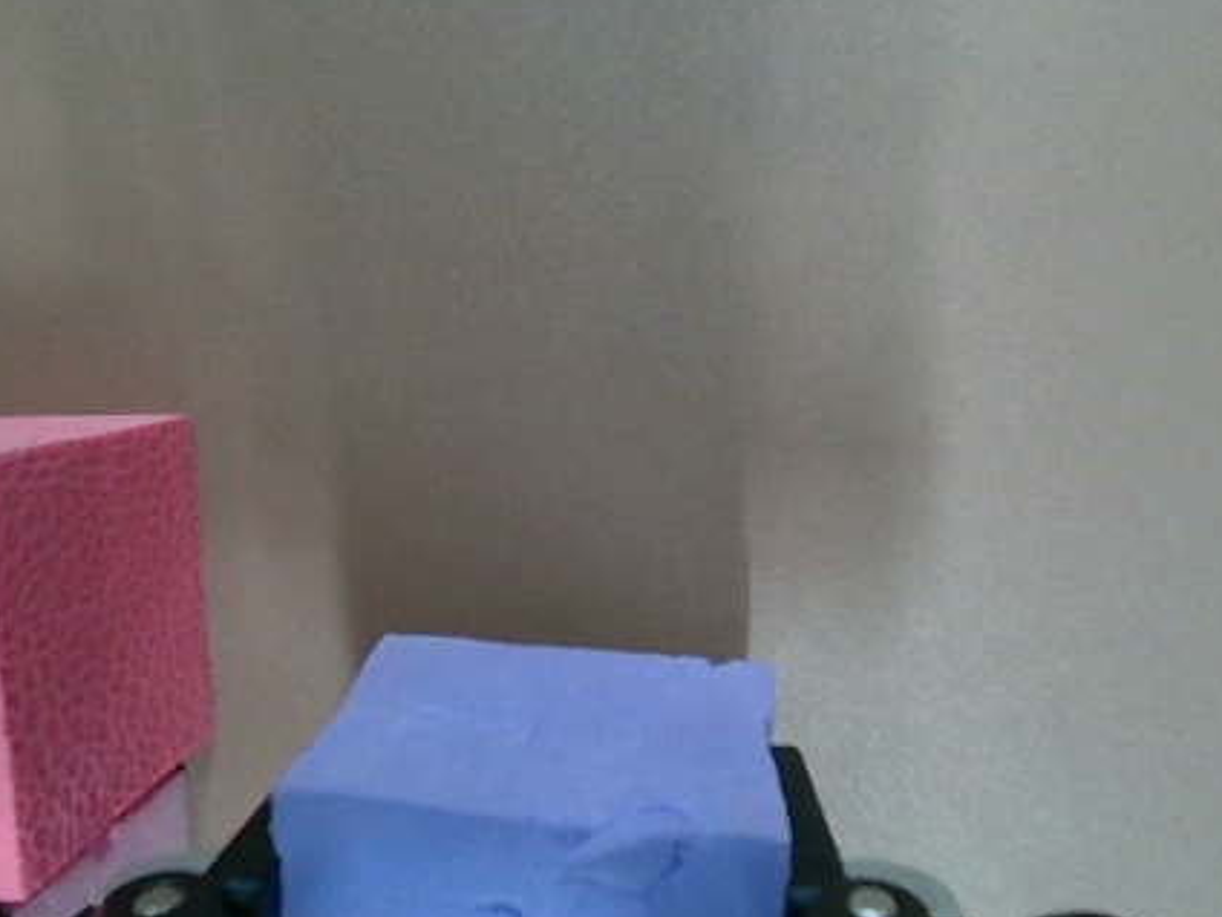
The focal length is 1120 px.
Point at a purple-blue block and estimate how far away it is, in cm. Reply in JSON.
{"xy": [534, 834], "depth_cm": 12.0}
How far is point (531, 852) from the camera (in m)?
0.12
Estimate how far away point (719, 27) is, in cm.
18.5
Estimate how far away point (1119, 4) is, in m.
0.18
